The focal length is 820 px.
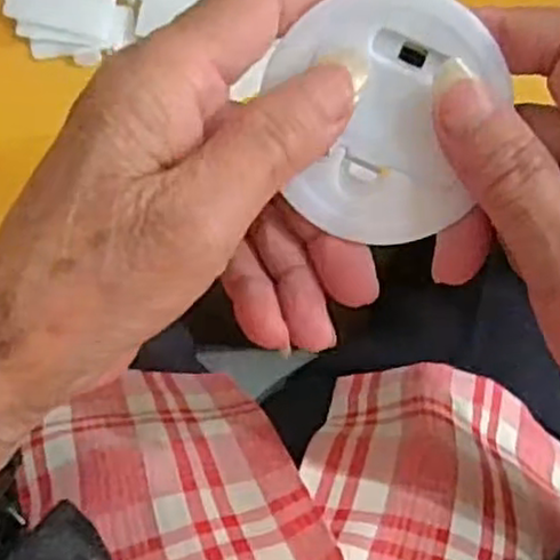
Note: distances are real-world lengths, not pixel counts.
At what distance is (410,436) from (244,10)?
0.16m

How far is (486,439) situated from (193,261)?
170mm

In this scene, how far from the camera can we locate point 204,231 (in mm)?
185

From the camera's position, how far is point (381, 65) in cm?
21.7

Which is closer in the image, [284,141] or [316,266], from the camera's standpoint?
[284,141]

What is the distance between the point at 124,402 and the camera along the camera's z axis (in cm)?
31.5

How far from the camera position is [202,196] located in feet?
0.61

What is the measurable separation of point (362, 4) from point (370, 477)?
144 millimetres

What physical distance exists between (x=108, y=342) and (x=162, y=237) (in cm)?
2.9

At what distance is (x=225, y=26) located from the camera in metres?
0.20

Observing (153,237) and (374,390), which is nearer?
(153,237)

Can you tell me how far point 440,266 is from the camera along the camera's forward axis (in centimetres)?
22.8

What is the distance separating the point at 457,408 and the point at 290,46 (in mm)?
163

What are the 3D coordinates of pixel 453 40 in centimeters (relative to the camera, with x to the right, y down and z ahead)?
(4.5, -6.2, 21.1)

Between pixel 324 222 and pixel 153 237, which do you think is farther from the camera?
pixel 324 222

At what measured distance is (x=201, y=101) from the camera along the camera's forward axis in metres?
0.20

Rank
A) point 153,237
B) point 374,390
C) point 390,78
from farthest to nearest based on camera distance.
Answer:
point 374,390 > point 390,78 > point 153,237

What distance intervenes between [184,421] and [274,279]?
0.09 meters

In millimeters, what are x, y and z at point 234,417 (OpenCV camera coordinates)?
(-16, 50, 301)

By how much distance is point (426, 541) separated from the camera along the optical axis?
0.24 m

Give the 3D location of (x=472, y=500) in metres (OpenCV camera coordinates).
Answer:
(0.061, 0.070, 0.258)

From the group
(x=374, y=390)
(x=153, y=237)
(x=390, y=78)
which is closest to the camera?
(x=153, y=237)

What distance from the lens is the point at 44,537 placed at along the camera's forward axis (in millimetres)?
199
